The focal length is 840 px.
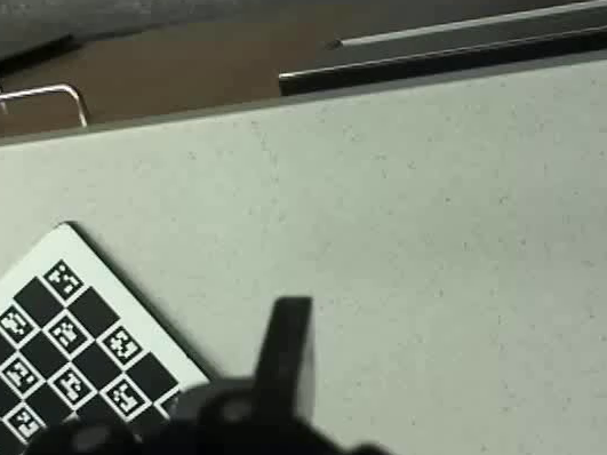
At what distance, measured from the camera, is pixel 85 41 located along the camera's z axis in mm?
1527

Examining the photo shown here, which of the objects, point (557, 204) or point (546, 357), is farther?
point (546, 357)

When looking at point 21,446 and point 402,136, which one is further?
point 21,446

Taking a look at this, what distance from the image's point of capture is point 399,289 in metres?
0.54

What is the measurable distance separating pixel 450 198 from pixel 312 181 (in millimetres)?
88

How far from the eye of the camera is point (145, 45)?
4.225 ft

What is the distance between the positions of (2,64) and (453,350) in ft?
3.20

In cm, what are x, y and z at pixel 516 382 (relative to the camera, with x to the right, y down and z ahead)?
(14.0, 10.2, 54.2)

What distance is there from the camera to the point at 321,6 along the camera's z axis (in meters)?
1.40

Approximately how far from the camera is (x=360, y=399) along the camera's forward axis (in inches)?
23.04

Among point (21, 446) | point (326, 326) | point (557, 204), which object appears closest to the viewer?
point (557, 204)

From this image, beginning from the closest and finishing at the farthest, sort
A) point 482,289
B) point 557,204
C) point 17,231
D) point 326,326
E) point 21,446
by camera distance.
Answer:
point 557,204 < point 482,289 < point 326,326 < point 17,231 < point 21,446

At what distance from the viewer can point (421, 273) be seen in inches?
20.95

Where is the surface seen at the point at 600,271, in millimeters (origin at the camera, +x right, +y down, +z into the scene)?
(180, 27, 494)

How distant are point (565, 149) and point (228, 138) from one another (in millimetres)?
208

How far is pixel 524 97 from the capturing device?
46.8 cm

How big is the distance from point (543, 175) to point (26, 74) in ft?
3.11

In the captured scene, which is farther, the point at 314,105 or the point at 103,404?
the point at 103,404

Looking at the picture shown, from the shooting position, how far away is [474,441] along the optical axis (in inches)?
22.45

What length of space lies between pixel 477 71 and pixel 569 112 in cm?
6.0

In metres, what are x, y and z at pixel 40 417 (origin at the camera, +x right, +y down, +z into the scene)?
(-0.203, 0.148, 0.676)

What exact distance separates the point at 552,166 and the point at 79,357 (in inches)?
14.70

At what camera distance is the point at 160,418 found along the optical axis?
2.103 feet
